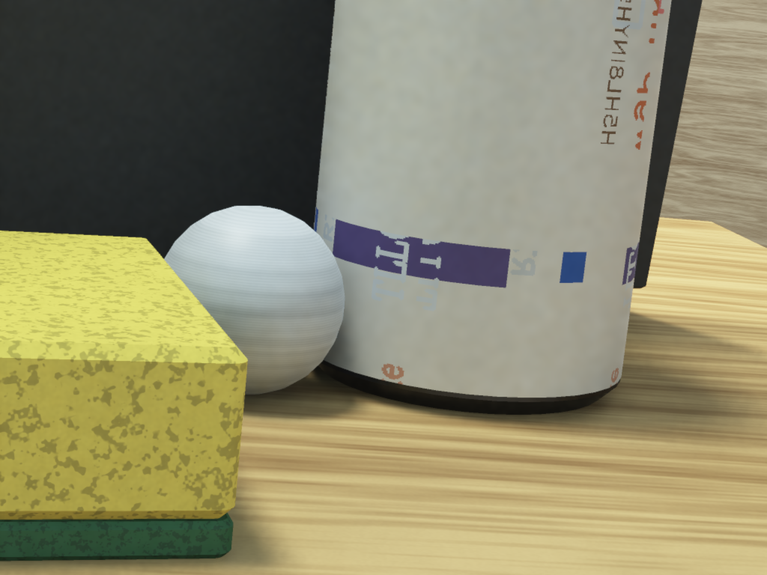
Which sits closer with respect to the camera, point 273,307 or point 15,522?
point 15,522

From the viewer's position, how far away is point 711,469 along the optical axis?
31.5cm

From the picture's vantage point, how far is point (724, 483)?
30.6 cm

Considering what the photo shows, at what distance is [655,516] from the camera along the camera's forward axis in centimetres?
28.1

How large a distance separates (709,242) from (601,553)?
15.51 inches

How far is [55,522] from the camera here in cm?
23.1

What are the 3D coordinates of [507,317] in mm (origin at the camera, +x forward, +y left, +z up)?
(329, -26, -6)

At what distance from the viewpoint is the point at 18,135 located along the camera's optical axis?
0.36 metres

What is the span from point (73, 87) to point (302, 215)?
0.07 metres

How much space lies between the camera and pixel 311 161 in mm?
397

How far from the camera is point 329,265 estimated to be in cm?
32.6

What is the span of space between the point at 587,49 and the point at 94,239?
107mm

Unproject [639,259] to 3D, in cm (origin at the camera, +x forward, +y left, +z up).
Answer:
(46.0, -7.5, 0.8)

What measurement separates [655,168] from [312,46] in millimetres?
118

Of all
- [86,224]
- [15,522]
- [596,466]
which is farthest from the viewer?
[86,224]

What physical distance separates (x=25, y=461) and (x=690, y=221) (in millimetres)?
511

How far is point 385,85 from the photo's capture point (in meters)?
0.33

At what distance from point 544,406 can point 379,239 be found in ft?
0.17

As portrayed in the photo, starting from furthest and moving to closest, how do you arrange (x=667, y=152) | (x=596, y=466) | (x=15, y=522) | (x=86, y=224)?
(x=667, y=152)
(x=86, y=224)
(x=596, y=466)
(x=15, y=522)

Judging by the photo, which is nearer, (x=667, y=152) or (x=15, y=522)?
(x=15, y=522)

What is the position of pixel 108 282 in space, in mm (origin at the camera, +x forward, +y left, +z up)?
(272, 47, 1)

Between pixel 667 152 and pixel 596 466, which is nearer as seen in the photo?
pixel 596 466

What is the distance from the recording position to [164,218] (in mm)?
382
